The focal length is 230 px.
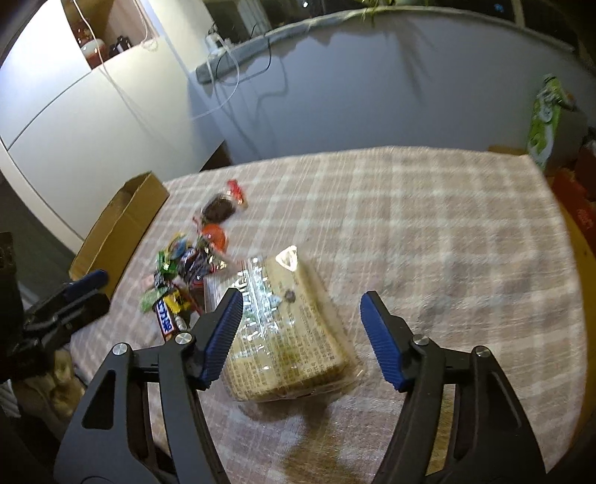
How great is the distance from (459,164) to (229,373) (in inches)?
11.84

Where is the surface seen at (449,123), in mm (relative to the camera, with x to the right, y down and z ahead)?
(447, -338, 519)

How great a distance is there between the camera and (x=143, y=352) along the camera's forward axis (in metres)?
0.062

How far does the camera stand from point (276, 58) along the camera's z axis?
0.519 m

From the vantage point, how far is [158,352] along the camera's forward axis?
2.50 inches

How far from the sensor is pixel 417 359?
65 millimetres

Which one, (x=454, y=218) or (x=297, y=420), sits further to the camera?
(x=454, y=218)

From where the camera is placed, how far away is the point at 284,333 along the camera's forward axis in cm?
13.6

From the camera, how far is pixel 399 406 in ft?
0.353

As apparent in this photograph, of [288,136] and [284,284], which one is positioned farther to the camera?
[288,136]

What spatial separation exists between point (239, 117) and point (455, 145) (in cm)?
74.5

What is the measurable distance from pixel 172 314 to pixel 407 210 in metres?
0.251

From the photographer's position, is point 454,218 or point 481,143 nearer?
point 454,218

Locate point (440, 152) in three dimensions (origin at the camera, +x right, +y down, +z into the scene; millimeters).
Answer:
(172, -102, 229)

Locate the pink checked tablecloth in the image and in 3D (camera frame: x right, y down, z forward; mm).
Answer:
(409,231), at (97, -5, 188)

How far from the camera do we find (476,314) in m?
0.123

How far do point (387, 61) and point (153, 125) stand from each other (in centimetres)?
69.3

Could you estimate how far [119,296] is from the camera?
10.74 inches
